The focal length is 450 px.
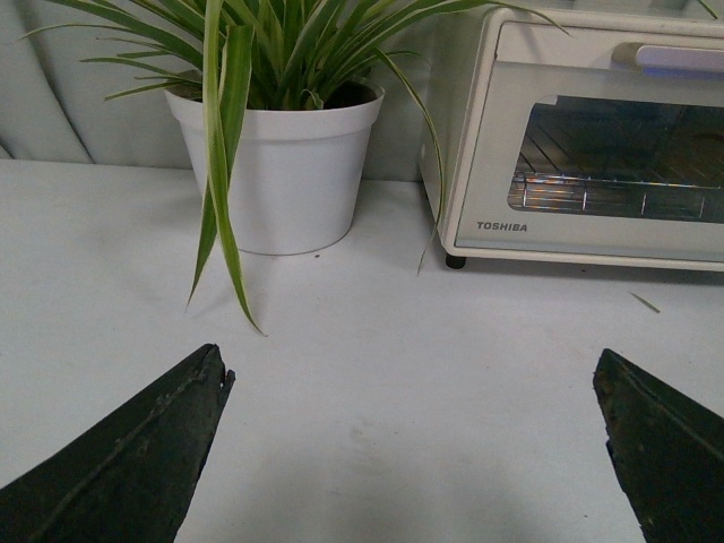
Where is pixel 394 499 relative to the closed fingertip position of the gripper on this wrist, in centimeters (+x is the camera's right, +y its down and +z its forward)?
(0.6, 9.0, 11.9)

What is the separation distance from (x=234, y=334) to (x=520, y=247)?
0.228 meters

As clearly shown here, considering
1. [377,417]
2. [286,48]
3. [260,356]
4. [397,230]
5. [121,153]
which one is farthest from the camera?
[121,153]

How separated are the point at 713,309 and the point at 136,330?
45.8 centimetres

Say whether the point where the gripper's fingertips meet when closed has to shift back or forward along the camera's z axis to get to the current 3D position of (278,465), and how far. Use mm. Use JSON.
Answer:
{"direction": "forward", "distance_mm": 130}

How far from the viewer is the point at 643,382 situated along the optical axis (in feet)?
0.276

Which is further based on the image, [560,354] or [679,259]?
[679,259]

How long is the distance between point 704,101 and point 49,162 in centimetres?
65.7

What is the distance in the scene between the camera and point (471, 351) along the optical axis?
0.315 meters

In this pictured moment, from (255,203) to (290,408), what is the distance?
0.563 feet

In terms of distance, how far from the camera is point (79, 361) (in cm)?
28.3

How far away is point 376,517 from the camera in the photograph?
213 millimetres

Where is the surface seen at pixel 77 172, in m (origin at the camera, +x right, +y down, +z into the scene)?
(-0.335, -0.125, 0.528)

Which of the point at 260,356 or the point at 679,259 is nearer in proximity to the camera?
the point at 260,356

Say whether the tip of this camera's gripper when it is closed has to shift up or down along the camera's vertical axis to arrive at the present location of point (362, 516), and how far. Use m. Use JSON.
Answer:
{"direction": "down", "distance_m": 0.095}

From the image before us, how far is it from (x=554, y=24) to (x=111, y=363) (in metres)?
0.341

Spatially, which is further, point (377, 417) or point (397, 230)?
point (397, 230)

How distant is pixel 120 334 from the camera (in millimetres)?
306

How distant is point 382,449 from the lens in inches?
9.62

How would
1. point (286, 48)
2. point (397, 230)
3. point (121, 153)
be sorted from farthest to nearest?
point (121, 153) > point (397, 230) > point (286, 48)

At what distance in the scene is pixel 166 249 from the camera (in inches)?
15.75

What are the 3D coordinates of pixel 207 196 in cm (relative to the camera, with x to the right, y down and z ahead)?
(-9.1, -4.8, 26.7)

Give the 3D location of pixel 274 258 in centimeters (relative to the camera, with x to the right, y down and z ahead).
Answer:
(-7.7, -1.7, 39.8)

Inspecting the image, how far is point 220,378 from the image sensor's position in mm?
97

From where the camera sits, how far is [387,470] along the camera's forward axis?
9.22 inches

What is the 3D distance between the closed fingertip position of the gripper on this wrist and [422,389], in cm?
19.0

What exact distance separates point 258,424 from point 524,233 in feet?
0.790
